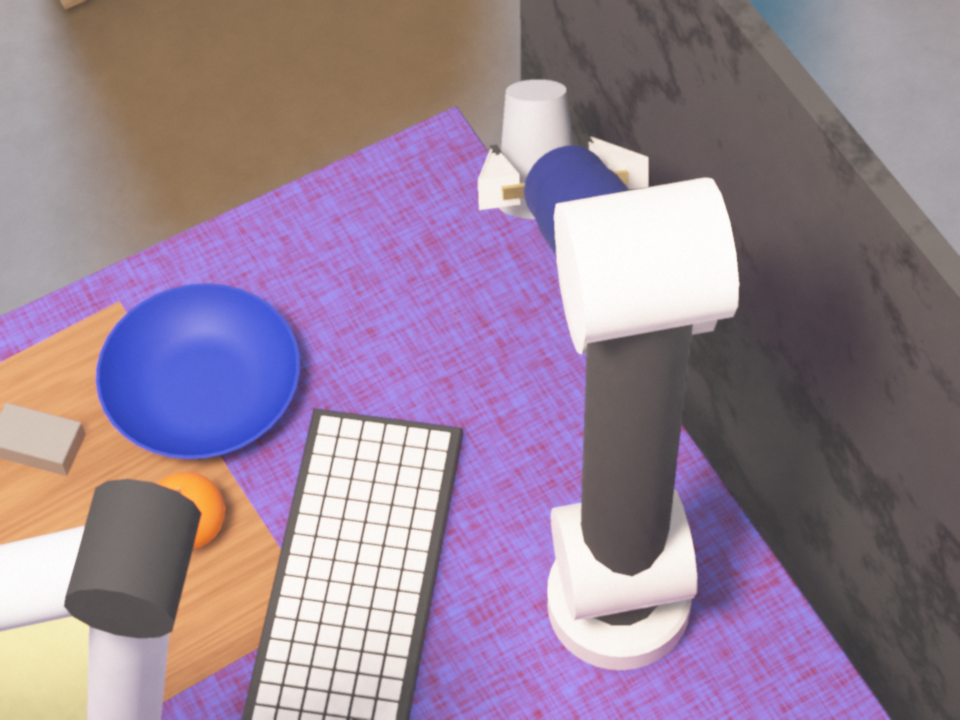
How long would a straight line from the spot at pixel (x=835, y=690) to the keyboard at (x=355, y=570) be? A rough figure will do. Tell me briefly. Estimated: 0.4 metres.
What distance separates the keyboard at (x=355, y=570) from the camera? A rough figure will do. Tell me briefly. Estimated at 1.8 metres.
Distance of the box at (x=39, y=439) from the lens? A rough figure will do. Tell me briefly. Approximately 1.8 metres.
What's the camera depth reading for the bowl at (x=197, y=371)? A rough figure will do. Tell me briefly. Estimated at 1.9 metres.
